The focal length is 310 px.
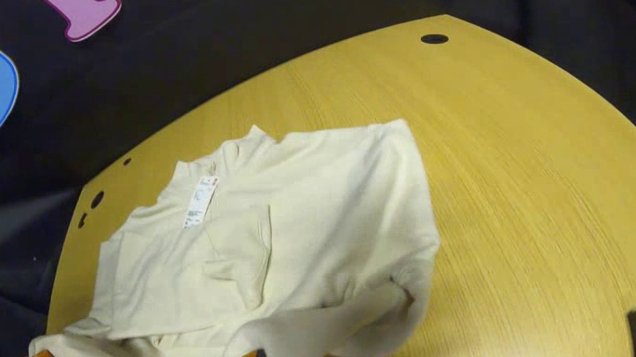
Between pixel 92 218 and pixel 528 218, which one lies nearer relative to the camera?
pixel 528 218

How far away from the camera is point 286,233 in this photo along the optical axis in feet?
1.034

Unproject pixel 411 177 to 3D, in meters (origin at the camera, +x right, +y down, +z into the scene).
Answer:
(0.097, -0.004, 0.300)

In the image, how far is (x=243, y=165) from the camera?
1.394 feet

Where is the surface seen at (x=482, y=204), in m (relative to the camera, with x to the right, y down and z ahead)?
(0.164, 0.022, 0.263)

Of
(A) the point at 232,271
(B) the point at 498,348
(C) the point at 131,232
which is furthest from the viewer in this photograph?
(C) the point at 131,232

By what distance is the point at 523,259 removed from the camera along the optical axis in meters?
0.212

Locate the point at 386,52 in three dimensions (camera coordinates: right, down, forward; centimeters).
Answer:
(14.1, -28.4, 53.0)

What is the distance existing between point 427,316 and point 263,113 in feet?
1.475

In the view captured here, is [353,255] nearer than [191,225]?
Yes

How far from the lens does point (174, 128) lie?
0.649 metres

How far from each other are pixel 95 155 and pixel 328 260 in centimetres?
71.4

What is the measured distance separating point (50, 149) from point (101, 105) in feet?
0.675

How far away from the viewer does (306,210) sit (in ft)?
1.074

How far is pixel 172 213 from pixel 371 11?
2.030 feet

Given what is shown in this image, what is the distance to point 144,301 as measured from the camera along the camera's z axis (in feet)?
1.016

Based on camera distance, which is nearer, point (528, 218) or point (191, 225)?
point (528, 218)

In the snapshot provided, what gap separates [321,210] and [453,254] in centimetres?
14.7

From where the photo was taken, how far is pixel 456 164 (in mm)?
307

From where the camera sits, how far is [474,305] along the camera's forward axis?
0.670 ft

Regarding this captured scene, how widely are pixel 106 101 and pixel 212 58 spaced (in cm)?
25.3

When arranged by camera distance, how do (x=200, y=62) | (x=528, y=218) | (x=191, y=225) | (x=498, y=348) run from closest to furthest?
(x=498, y=348) → (x=528, y=218) → (x=191, y=225) → (x=200, y=62)

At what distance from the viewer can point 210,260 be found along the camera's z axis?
0.329 metres
